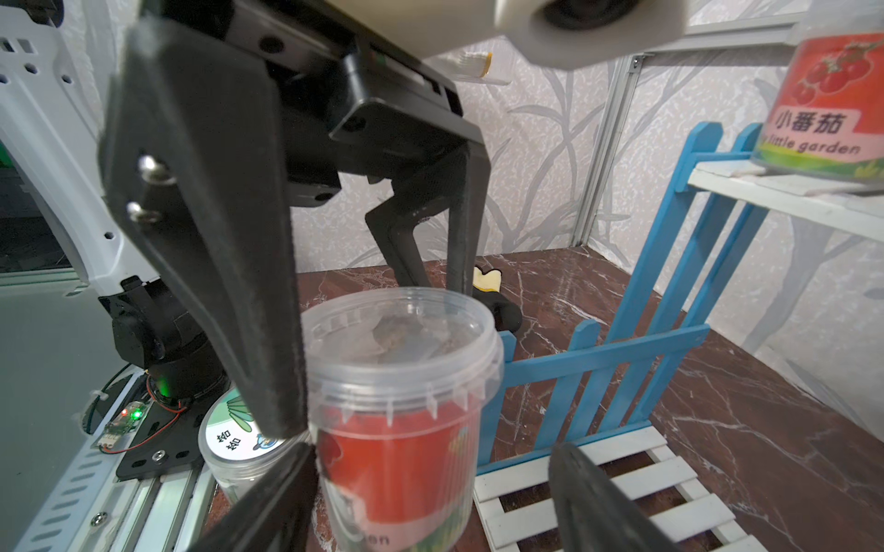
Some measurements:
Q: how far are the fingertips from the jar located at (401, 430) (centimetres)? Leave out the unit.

2.7

